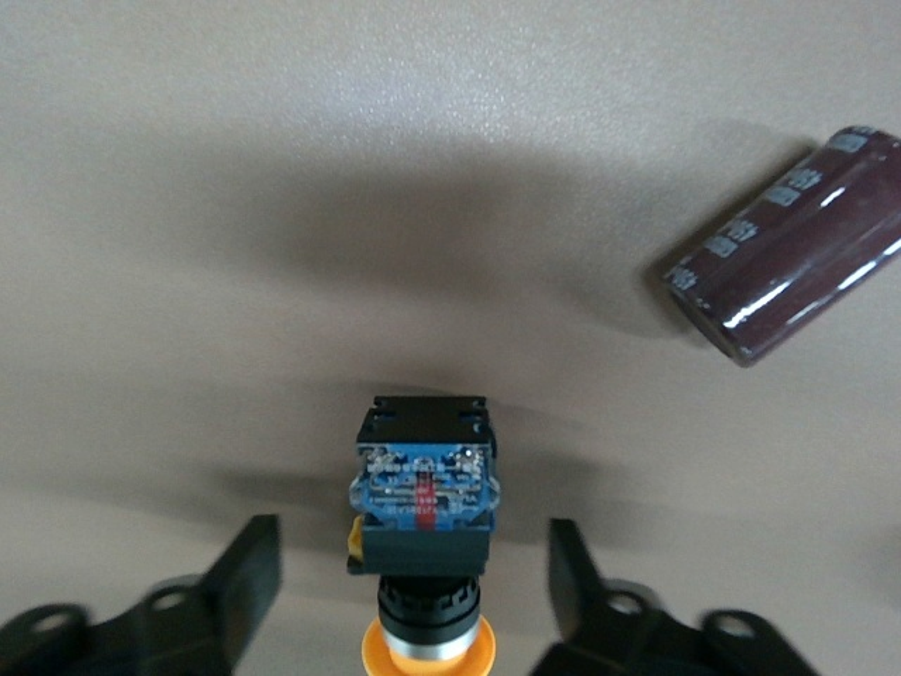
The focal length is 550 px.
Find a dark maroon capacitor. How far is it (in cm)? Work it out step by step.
Position in the image: (787, 269)
Opposite edges: (765, 191), (844, 293)
Size in the image = √((844 - 765)² + (293 - 191)²) = 129 px
True size ≈ 2.8 cm
Distance from the camera = focal length · true size / size in the image = 550 · 2.8 / 129 = 11.9 cm
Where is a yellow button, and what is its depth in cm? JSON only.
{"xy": [423, 497], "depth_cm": 13.3}
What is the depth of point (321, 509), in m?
0.166
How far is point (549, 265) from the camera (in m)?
0.141
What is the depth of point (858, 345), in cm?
14.7
